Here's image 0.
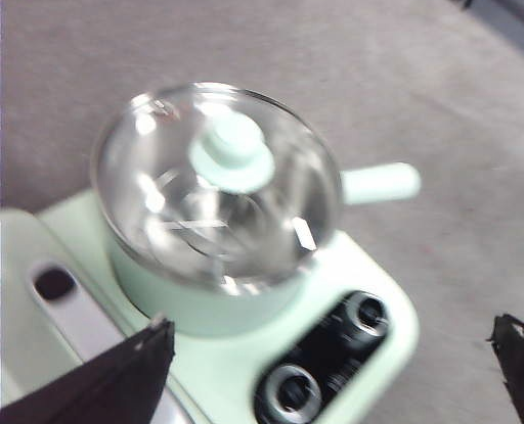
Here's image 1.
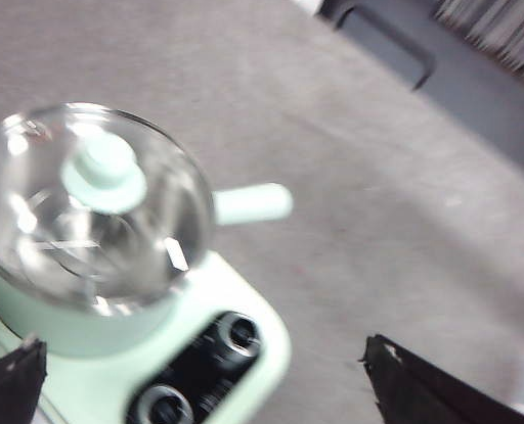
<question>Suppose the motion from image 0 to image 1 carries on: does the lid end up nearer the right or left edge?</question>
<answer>Left.</answer>
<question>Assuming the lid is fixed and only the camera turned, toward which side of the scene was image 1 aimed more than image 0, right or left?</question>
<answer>Right.</answer>
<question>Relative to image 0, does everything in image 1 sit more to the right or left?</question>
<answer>Left.</answer>
